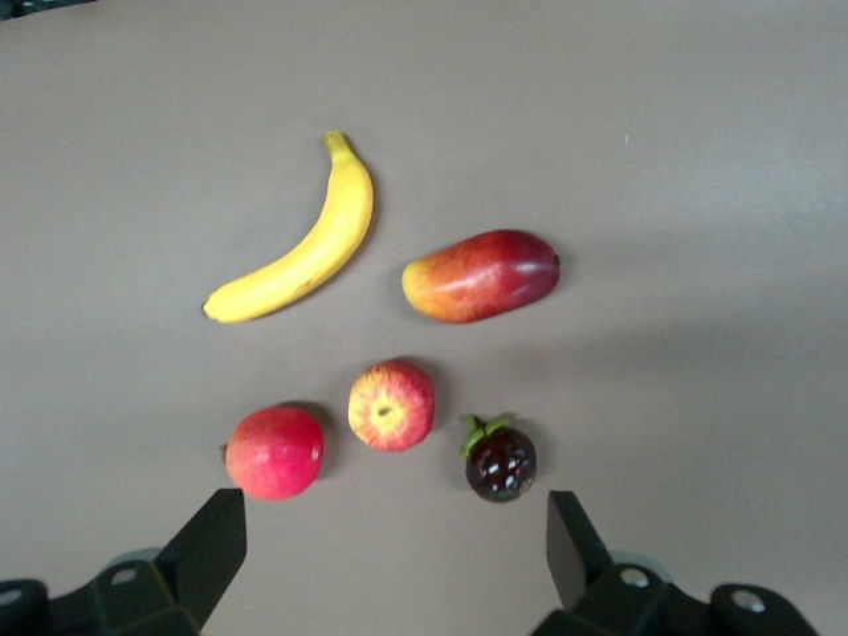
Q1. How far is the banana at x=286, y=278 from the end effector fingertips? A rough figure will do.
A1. 29 centimeters

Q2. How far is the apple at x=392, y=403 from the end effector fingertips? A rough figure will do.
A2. 23 centimeters

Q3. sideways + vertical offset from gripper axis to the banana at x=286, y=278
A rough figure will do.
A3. left 10 centimeters / up 8 centimeters

